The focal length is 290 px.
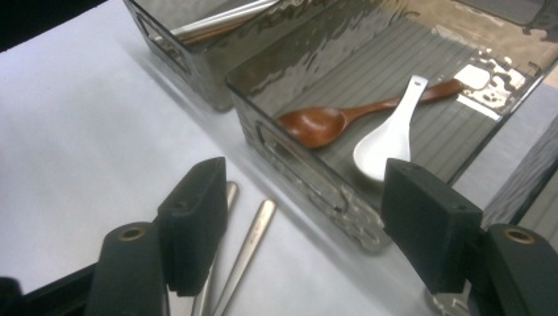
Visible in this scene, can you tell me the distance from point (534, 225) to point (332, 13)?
223 millimetres

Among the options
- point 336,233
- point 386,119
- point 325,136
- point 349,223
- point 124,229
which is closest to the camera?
point 124,229

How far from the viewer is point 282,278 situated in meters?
0.203

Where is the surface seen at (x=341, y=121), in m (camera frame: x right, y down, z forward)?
(0.054, -0.031, 0.246)

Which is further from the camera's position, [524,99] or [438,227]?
[524,99]

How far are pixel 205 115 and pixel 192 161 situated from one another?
5.2 centimetres

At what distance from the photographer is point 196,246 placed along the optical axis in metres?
0.070

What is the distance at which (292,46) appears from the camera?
0.231 meters

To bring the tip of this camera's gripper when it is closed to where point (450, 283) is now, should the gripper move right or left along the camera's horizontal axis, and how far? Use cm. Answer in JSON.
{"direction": "right", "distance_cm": 3.5}

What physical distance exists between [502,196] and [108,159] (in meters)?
0.326

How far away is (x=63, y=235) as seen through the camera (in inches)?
9.20

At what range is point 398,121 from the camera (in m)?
0.240

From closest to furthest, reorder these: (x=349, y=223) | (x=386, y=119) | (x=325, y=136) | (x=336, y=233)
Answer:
(x=349, y=223) → (x=336, y=233) → (x=325, y=136) → (x=386, y=119)

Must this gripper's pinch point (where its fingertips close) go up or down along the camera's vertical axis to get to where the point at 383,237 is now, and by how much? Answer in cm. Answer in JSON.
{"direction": "down", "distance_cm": 4.1}

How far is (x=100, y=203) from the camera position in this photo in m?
0.245

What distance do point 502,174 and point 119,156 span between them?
33.2cm

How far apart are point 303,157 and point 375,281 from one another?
0.337 feet

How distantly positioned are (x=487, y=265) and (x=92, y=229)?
0.265m

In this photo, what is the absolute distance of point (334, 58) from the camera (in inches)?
11.30

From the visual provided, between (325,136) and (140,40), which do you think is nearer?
(325,136)

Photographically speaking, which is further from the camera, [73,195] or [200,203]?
[73,195]

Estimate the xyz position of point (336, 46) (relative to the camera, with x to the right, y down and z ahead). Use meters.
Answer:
(0.056, -0.108, 0.275)

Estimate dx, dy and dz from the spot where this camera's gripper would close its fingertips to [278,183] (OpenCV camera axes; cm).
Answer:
(-0.9, 1.5, 12.7)

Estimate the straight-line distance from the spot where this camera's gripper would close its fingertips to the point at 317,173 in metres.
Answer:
0.060

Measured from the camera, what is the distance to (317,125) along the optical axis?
23.9 cm

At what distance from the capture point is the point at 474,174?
0.228m

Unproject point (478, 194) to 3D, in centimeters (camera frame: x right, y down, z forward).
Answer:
(15.5, 2.8, 22.0)
